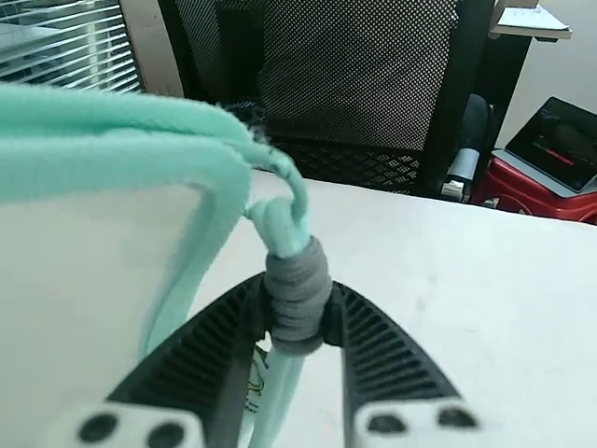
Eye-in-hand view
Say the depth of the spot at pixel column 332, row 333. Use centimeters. The depth is 12.5 cm.
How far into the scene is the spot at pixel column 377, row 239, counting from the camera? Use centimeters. It's about 37.3 cm away.
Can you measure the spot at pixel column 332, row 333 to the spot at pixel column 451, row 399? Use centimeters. About 5.0 cm, straight-line.
